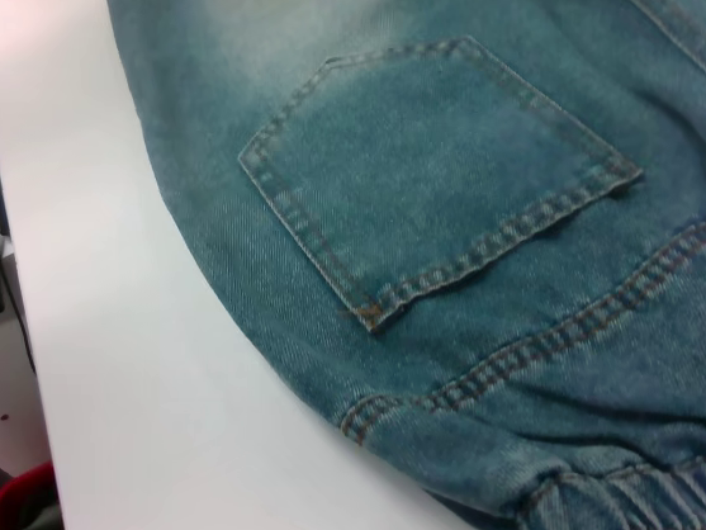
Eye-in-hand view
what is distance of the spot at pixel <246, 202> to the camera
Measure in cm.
32.9 cm
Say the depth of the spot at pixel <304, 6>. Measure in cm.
39.9 cm
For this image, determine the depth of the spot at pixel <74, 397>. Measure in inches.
11.7 in
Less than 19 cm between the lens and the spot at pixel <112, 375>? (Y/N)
N
